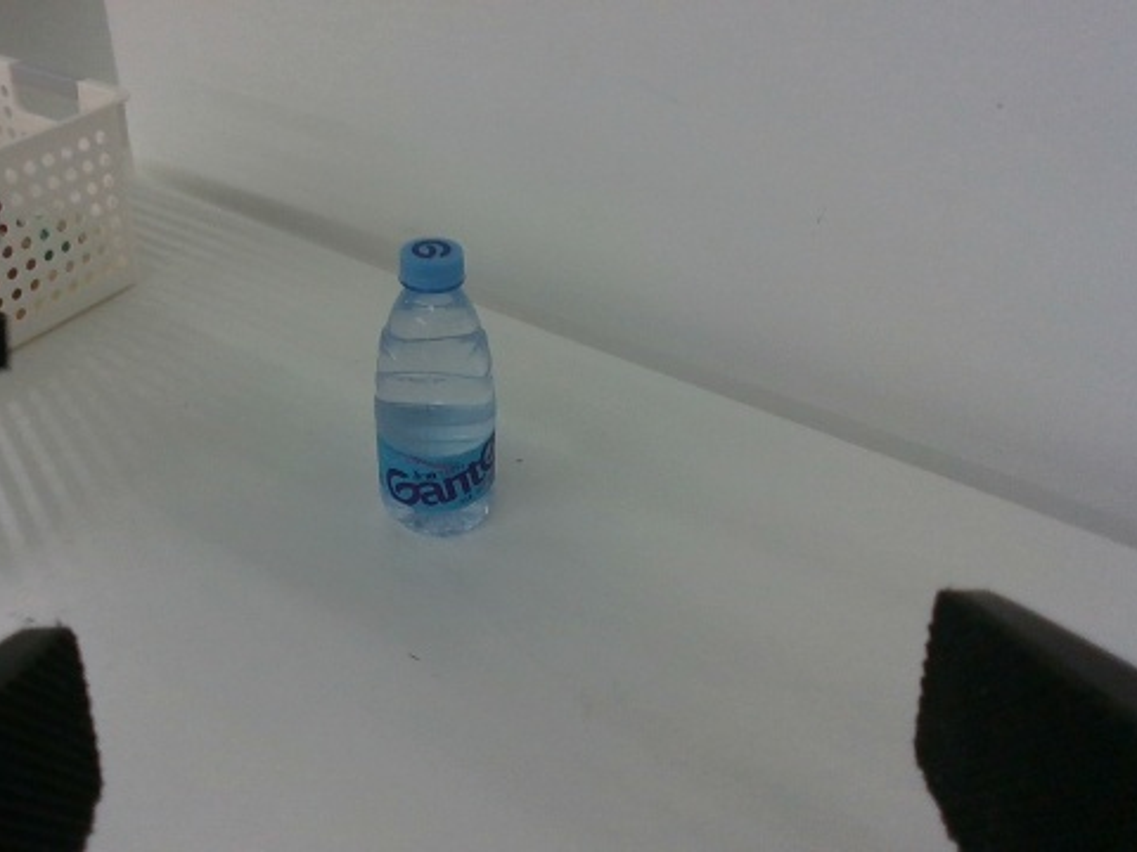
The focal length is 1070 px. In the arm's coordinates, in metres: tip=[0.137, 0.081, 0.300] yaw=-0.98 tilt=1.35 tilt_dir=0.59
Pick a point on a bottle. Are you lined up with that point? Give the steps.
Bottle: pixel (434, 391)
Going straight down, the gripper lands: below the picture
Offset right in the picture ≈ -0.019 m
Offset up in the picture ≈ 0.391 m
Picture right, in the arm's axes = (cos(yaw), sin(yaw)) = (cos(-0.98), sin(-0.98)) = (0.557, -0.830)
Picture up, in the arm's axes = (-sin(yaw), cos(yaw)) = (0.830, 0.557)
Move = offset right · picture right + offset up · picture up = -0.019 · (0.557, -0.830) + 0.391 · (0.830, 0.557) = (0.314, 0.234) m
Target = tip + move = (0.137, 0.081) + (0.314, 0.234) = (0.451, 0.315) m
Distance to move = √(0.314² + 0.234²) = 0.392 m
Lined up (within 0.02 m)? 0.392 ≥ 0.02, so no
